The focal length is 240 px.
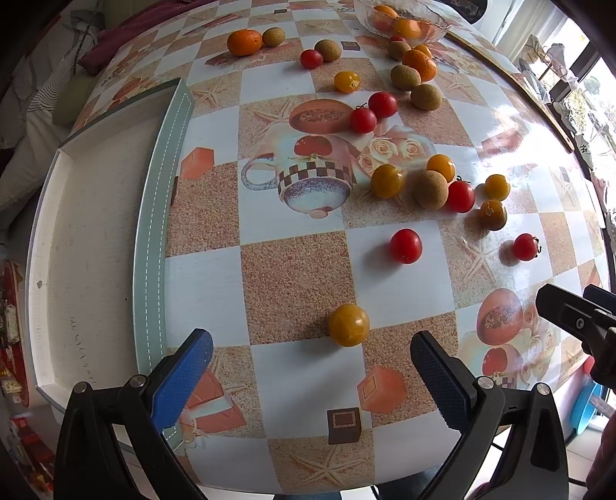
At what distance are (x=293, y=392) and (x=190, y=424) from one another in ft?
0.271

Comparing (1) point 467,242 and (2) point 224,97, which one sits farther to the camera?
(2) point 224,97

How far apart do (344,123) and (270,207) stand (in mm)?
88

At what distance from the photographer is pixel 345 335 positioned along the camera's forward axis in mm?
117

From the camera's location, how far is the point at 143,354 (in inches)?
3.95

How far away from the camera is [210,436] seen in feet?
0.395

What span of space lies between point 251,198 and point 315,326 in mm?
91

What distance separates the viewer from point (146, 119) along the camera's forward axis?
0.543 feet

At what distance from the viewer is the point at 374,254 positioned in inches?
5.54

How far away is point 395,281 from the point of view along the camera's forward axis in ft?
0.451

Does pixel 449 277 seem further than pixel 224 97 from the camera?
No

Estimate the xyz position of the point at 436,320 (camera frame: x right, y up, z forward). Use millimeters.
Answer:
(80, -37, 132)

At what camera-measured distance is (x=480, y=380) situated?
0.196 feet

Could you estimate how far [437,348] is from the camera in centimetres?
8.5

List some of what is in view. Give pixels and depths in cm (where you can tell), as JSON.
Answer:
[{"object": "red tomato", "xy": [404, 246], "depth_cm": 12.5}, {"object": "yellow tomato", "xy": [348, 325], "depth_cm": 11.7}, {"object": "glass bowl", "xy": [400, 23]}]

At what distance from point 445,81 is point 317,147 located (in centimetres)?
18.3

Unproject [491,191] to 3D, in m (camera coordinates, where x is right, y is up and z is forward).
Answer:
(0.140, 0.055, 0.138)
